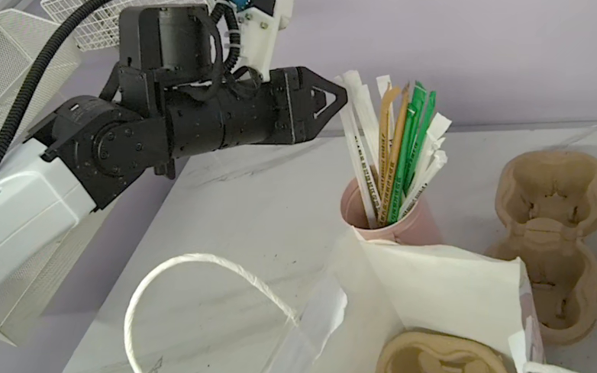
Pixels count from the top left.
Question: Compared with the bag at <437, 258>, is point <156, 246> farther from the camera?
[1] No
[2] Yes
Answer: 2

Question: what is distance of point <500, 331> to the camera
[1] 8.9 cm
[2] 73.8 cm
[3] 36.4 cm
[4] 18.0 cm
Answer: 3

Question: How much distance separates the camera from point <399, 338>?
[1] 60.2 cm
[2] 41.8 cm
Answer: 2

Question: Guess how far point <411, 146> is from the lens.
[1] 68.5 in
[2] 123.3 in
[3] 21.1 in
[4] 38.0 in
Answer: 3

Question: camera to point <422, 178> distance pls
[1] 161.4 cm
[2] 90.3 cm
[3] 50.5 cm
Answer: 3

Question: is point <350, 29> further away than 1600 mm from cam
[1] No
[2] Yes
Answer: 1

